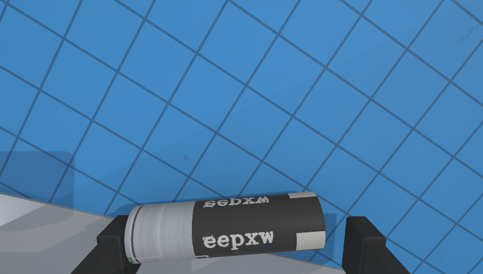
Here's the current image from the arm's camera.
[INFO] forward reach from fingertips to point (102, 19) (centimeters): 0.8
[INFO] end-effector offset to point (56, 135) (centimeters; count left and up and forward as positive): (+7.5, +4.2, +0.8)
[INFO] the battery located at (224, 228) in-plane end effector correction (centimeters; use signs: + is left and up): (+0.6, +1.4)
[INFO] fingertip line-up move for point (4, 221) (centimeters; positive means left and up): (+10.2, +0.5)
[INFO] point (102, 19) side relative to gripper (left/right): left
